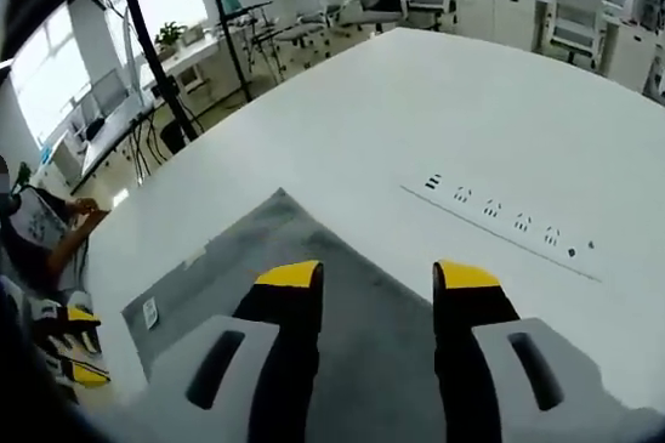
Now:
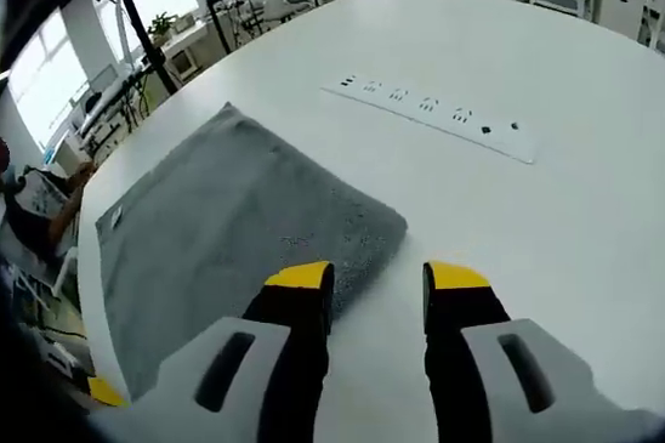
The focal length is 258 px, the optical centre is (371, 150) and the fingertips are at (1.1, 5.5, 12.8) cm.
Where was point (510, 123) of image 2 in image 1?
[586, 241]
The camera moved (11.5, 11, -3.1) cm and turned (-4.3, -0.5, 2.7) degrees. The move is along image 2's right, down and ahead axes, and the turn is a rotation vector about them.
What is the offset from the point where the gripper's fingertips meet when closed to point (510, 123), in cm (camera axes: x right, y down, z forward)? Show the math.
In image 1: (586, 241)
Lens distortion: too large to triangulate
Depth ~ 24.8 cm
Right of the camera ~ 15.0 cm
Down from the camera ~ -2.9 cm
Offset = (right, down, depth) - fingertips = (15.0, -2.9, 24.8) - (1.1, 5.5, 12.8) = (13.9, -8.4, 12.0) cm
Between the fingers? no
